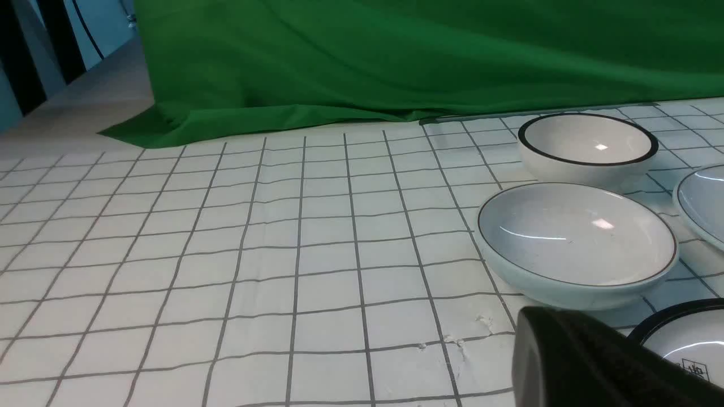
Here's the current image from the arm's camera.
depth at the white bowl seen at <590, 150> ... 484 millimetres.
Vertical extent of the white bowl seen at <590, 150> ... 52 millimetres.
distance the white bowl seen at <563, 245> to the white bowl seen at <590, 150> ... 129 millimetres.
